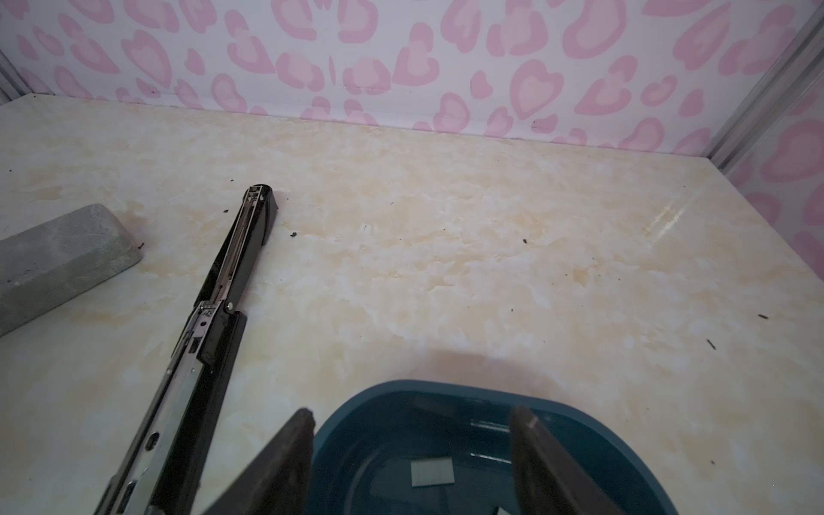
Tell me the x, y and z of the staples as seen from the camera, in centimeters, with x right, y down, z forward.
(1.4, 12.4, 17.8)

